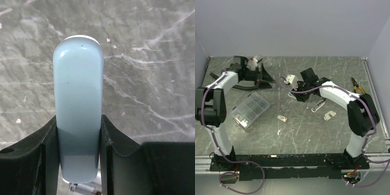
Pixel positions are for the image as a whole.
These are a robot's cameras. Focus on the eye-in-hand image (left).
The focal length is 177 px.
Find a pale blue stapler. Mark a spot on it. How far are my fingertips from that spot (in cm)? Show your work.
Where the fingertips would meet: at (81, 118), depth ≈ 14.9 cm
Pale blue stapler: at (78, 85), depth ≈ 9.9 cm
Forward = object depth − fingertip depth = 9.9 − 14.9 = -5.0 cm
Right of the fingertips ≈ 0.0 cm
Down from the fingertips ≈ -2.5 cm
Total distance = √(forward² + right² + down²) = √((-5.0)² + 0.0² + (-2.5)²) = 5.6 cm
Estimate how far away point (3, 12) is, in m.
0.186
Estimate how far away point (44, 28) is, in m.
0.194
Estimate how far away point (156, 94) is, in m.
0.226
